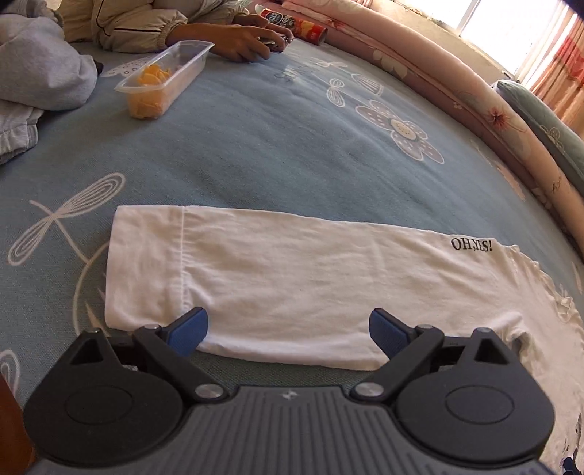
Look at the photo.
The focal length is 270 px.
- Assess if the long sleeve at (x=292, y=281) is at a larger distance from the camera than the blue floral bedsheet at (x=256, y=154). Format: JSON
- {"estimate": false}
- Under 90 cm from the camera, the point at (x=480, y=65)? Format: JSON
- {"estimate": false}
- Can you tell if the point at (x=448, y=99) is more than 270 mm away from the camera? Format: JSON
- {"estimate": true}
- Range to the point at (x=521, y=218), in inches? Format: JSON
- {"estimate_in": 17.3}
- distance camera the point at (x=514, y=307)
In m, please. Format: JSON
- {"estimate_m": 0.248}
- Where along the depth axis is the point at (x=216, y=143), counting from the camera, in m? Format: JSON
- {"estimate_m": 0.242}
